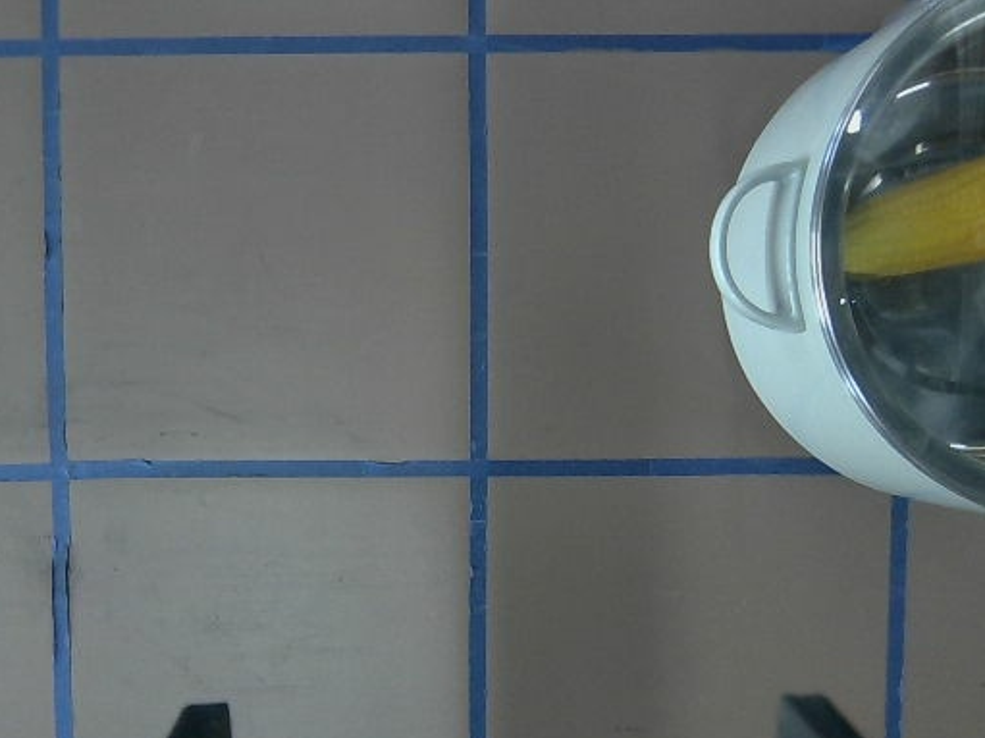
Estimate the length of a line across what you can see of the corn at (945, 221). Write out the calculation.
True span ≈ 4.5 cm
Endpoints: (932, 174), (958, 265)
Span in the image = sqrt((958 - 932)^2 + (265 - 174)^2) = 95 px
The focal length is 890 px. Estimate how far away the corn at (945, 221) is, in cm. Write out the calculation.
Distance = focal length * true span / span in the image = 890 * 4.5 / 95 = 42.2 cm
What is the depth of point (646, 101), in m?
0.497
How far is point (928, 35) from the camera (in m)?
0.371
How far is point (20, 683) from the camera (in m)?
0.517
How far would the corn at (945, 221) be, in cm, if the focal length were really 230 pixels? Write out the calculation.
Distance = focal length * true span / span in the image = 230 * 4.5 / 95 = 10.9 cm
